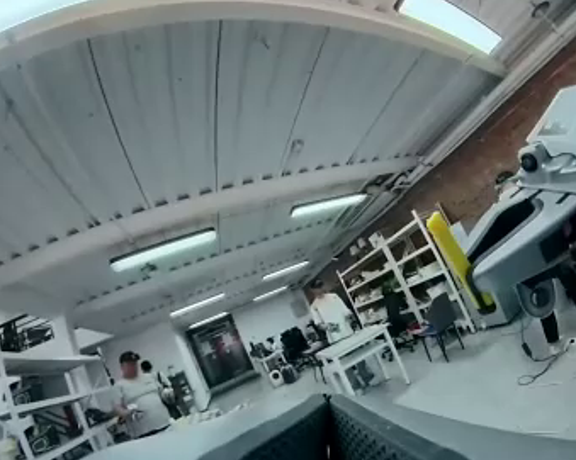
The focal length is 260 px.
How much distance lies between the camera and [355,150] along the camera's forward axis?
4.029 metres

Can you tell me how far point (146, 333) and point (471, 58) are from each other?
8.753 meters

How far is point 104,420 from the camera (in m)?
2.981

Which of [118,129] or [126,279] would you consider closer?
[118,129]

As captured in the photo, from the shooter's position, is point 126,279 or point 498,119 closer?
point 498,119

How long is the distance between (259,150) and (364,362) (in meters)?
3.835

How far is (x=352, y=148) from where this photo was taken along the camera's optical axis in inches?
155.32

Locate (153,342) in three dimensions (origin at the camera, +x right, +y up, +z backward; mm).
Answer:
(-3777, -2953, -6329)

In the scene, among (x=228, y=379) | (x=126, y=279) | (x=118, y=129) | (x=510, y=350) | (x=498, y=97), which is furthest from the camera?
(x=228, y=379)

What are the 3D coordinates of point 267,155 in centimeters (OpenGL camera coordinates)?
(-27.2, 97.3, -334.6)

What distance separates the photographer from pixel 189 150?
2.725 meters

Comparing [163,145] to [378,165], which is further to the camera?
[378,165]

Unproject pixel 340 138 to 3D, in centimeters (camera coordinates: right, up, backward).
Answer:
(73.0, 133.7, -360.3)

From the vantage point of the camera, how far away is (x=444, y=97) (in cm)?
341.0

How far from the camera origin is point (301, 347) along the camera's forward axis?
6.526 m

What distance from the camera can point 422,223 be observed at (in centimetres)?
441.1

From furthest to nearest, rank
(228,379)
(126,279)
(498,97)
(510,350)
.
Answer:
(228,379) > (126,279) > (498,97) > (510,350)

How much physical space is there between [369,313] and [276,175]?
455.4 centimetres

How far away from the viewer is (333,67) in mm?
2425

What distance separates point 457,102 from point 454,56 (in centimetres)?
166.7

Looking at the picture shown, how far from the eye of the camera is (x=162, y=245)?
328.2 cm

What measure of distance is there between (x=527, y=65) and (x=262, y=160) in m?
4.003

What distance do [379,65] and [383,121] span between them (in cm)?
109.7
